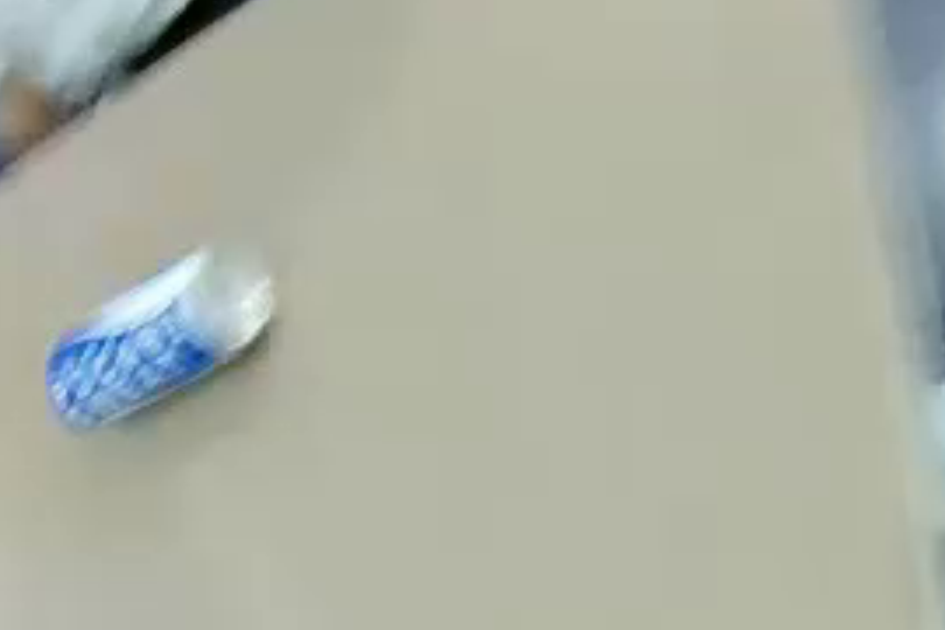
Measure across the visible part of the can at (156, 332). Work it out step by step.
Physical size: about 5.7 cm
Opposite edges: (134, 287), (184, 387)
Apparent size = sqrt((184 - 134)^2 + (387 - 287)^2) = 112 px
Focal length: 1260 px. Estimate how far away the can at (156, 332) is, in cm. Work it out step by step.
Depth = focal length * physical size / apparent size = 1260 * 5.7 / 112 = 64.1 cm
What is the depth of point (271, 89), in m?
0.658
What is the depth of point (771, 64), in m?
0.462
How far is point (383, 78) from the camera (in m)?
0.603
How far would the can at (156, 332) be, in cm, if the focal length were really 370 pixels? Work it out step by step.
Depth = focal length * physical size / apparent size = 370 * 5.7 / 112 = 18.8 cm
